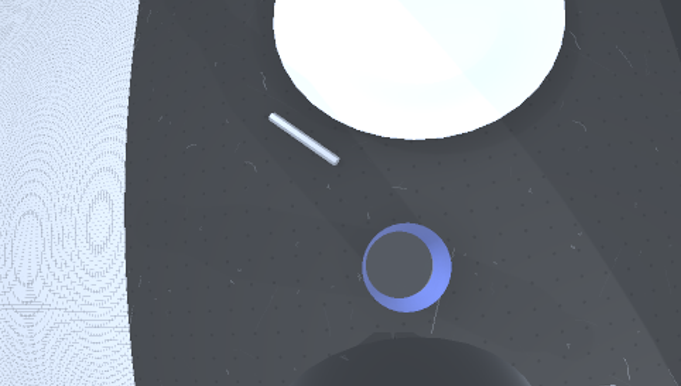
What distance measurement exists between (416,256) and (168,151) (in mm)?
282

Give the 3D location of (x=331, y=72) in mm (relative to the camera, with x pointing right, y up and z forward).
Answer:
(-8, 96, 381)

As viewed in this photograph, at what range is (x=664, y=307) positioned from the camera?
0.995 feet

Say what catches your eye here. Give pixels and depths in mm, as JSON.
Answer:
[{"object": "plate", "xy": [418, 17], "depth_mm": 382}, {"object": "bottle", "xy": [406, 267], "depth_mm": 212}]

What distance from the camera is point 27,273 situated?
1.276 meters

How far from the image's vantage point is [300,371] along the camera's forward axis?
0.355 meters

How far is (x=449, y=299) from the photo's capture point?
1.120 feet

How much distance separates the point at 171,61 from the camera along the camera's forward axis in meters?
0.432

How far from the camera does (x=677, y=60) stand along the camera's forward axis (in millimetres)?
333

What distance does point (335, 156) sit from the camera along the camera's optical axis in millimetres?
374

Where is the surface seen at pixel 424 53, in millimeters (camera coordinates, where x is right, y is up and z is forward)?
(67, 113, 375)

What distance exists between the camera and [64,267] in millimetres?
1245
